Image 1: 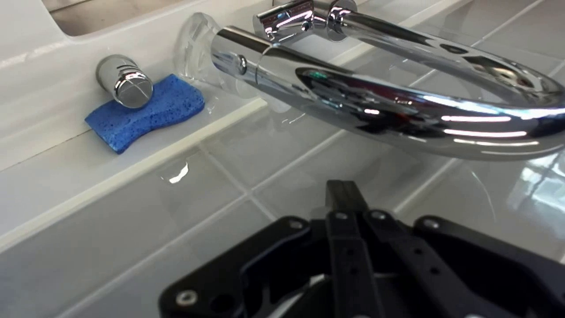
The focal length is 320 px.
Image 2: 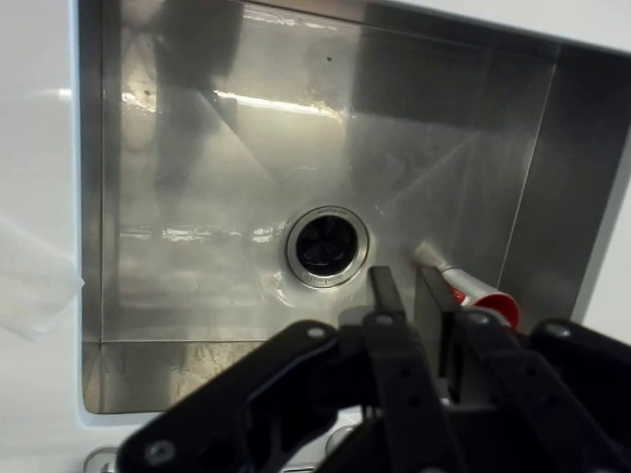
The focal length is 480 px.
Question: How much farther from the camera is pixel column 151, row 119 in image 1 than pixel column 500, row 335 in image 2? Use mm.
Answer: 229 millimetres

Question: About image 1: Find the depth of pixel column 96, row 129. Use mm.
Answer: 342 millimetres

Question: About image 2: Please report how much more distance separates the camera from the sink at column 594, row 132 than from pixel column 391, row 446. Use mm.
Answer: 525 millimetres

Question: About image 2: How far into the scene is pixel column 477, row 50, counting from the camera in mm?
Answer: 614 millimetres

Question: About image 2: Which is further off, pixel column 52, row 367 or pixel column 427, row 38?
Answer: pixel column 427, row 38

